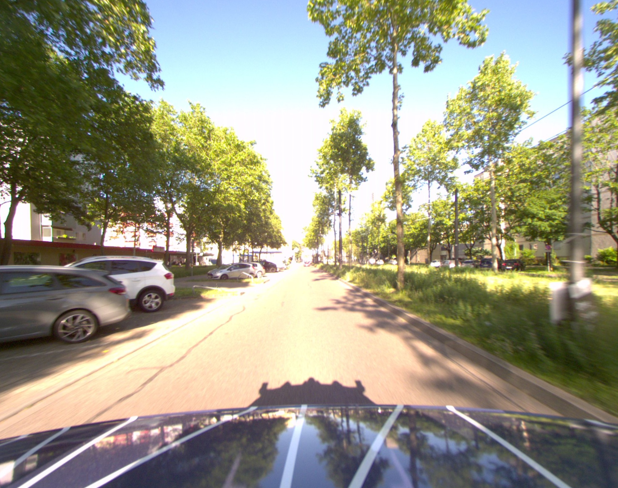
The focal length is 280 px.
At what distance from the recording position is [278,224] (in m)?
68.6

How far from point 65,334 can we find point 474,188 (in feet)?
172

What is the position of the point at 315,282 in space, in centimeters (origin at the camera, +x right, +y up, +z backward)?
(46, -276, -2040)

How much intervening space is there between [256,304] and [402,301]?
214 inches

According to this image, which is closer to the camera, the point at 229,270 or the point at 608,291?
the point at 608,291

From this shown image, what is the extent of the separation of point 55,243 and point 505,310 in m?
41.3

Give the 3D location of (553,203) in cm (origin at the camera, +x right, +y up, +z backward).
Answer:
(2410, 398, -2880)

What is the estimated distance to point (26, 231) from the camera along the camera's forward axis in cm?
3318

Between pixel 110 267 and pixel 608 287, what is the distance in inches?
742

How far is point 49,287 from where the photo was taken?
511 centimetres

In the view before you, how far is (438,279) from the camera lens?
1005cm

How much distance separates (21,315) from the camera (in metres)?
4.71

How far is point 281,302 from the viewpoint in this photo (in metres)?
11.2

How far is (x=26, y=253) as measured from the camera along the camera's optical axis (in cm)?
2998

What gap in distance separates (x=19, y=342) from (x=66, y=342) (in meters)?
0.63

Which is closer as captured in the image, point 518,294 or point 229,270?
point 518,294

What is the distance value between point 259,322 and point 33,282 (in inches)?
185

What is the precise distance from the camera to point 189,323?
7803mm

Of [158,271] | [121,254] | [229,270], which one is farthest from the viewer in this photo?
[121,254]

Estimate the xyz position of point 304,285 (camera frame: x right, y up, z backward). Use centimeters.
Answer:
(-35, -273, -1837)

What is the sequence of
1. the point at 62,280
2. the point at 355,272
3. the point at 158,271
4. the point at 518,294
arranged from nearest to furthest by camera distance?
the point at 62,280 → the point at 518,294 → the point at 158,271 → the point at 355,272

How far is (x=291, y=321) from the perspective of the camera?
24.9 feet

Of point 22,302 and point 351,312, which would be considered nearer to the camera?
point 22,302
